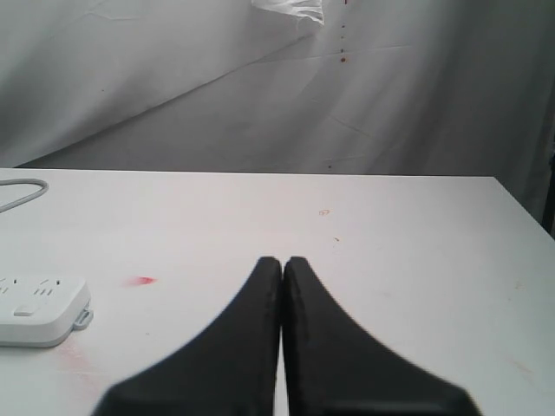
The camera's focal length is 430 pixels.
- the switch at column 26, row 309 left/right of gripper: left
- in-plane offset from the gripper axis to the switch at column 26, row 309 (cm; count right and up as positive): -21.5, -15.4
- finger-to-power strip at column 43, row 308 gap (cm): 33.4
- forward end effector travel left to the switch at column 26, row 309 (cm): 21.5
